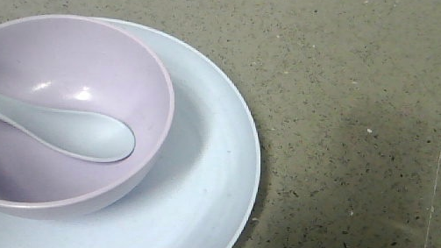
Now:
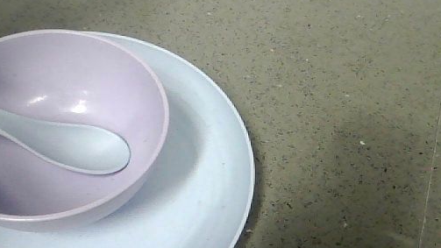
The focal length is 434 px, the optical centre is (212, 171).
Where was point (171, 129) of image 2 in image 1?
[176, 116]
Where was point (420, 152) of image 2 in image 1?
[428, 140]
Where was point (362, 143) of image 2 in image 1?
[369, 131]
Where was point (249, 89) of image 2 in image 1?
[255, 76]
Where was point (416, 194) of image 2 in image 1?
[423, 183]
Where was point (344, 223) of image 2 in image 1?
[351, 212]
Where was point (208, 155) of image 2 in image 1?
[213, 143]
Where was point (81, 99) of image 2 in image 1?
[85, 86]
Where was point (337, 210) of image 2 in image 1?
[343, 199]
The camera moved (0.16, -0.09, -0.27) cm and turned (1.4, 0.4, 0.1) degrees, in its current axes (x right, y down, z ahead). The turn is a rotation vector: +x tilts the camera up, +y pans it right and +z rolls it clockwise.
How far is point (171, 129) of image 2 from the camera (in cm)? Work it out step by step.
In image 1: (176, 116)
Lens distortion: small
Corrected for the turn = (176, 116) rotated by (-1.4, -0.4, -0.1) degrees = (173, 127)
Disparity in x = 173 - 171 = 2 px, too small to triangulate
Depth: about 30.9 cm
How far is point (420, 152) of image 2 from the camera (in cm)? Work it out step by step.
In image 1: (428, 140)
Lens distortion: small
Corrected for the turn = (428, 140) rotated by (-1.4, -0.4, -0.1) degrees = (424, 150)
Disparity in x = 424 - 420 = 4 px, too small to triangulate
Depth: about 34.0 cm
